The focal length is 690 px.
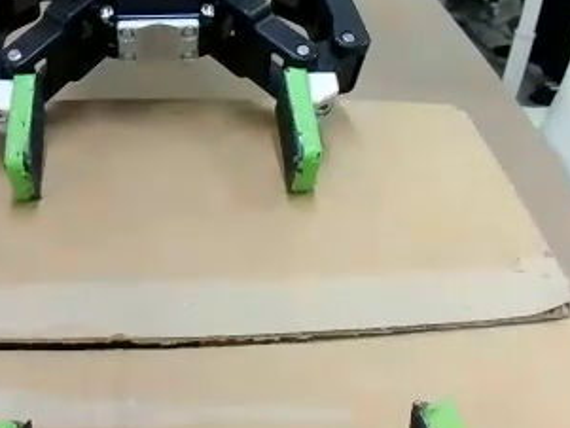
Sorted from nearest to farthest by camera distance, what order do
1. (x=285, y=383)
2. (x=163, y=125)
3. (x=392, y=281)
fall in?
(x=285, y=383) → (x=392, y=281) → (x=163, y=125)

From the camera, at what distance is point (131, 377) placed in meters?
0.173

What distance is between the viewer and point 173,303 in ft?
0.634

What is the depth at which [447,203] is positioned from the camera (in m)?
0.242

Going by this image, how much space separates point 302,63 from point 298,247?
0.068 meters

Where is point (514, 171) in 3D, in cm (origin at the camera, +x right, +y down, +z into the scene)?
(15.7, -2.9, 45.3)

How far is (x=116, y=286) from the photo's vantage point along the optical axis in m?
0.194

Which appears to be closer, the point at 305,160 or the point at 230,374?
the point at 230,374

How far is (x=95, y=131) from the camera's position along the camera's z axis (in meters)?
0.252

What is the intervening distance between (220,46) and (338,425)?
0.156 m

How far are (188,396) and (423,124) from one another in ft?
0.526

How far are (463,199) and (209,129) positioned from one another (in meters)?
0.098

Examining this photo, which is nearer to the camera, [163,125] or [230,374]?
[230,374]

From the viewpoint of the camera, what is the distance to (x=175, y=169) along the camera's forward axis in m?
0.240

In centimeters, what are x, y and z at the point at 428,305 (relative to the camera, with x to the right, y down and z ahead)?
(4.4, 2.7, 20.4)

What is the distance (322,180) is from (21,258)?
10.7 cm

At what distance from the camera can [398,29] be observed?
59.8 cm

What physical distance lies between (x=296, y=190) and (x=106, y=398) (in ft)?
0.327

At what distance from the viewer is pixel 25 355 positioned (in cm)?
17.3

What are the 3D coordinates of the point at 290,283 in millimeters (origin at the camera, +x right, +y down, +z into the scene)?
(2, 21, 205)

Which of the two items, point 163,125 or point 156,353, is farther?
point 163,125

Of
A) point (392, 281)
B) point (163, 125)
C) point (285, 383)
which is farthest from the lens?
point (163, 125)

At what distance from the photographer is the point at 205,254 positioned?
21.0 cm
